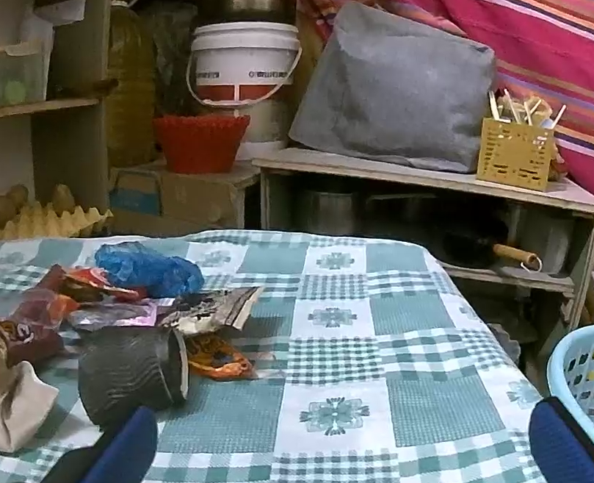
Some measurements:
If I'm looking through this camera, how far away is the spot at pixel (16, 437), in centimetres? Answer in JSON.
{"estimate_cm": 24.3}
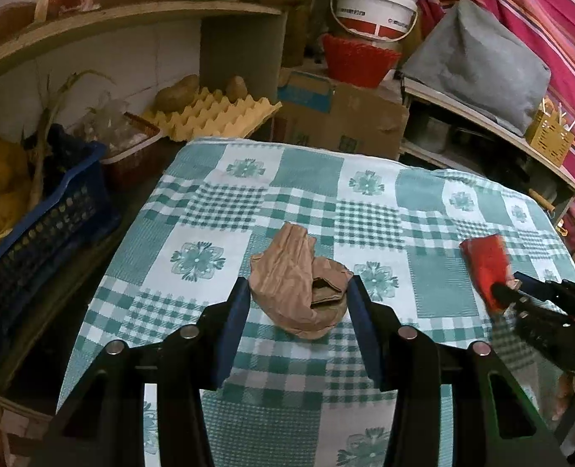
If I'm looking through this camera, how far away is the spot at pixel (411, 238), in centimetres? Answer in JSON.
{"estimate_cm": 26.6}
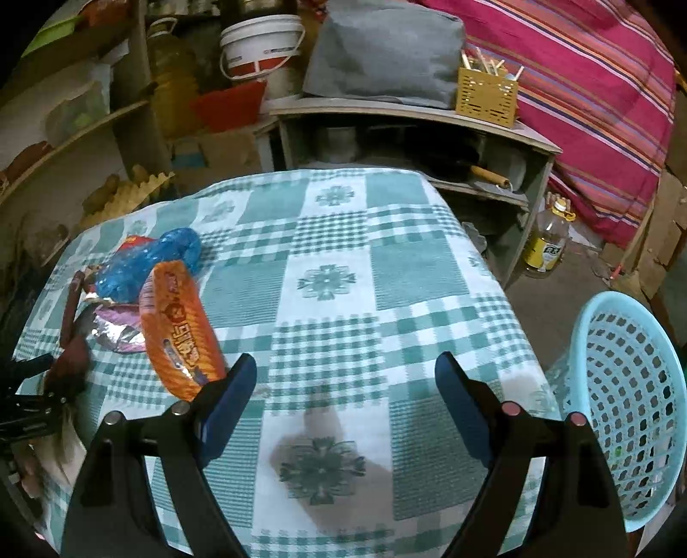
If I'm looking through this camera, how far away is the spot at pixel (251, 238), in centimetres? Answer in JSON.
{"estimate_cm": 27.9}
